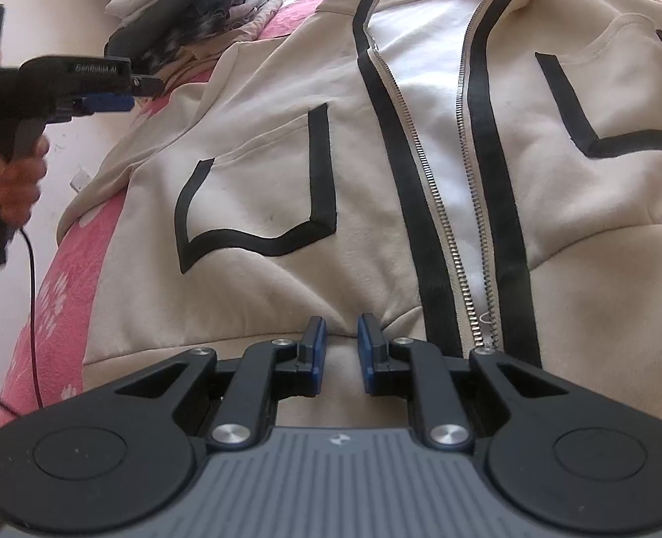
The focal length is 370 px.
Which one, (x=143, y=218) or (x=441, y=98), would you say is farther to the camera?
(x=143, y=218)

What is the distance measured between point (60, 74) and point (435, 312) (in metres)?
0.255

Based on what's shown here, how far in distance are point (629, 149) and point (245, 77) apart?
1.276ft

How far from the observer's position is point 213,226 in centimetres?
23.1

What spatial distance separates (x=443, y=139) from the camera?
192 millimetres

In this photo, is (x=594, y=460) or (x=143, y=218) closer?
(x=594, y=460)

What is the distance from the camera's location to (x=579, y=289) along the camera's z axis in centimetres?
11.0

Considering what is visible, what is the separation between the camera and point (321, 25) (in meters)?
0.357

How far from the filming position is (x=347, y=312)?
0.523ft

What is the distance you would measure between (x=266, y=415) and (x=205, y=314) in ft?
0.459

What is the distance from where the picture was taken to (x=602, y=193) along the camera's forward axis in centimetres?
11.9

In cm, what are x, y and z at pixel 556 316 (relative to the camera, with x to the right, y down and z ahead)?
(7.8, 1.8, 11.1)

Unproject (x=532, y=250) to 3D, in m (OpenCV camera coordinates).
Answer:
(0.078, -0.006, 0.129)

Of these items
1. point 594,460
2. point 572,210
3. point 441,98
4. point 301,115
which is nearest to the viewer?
point 594,460

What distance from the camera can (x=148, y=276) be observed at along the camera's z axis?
9.55 inches

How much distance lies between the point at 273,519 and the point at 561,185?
159 millimetres

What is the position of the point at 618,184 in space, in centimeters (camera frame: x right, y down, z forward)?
(11.9, -3.3, 11.7)

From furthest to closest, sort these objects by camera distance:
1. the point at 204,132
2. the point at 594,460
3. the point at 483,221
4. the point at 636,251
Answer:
the point at 204,132, the point at 483,221, the point at 636,251, the point at 594,460

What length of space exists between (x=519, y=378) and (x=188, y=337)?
16.8 centimetres

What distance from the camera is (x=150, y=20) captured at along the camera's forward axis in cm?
42.0

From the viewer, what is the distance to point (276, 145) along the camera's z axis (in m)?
0.261

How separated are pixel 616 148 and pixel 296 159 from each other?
0.194 m

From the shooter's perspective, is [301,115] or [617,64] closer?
[617,64]
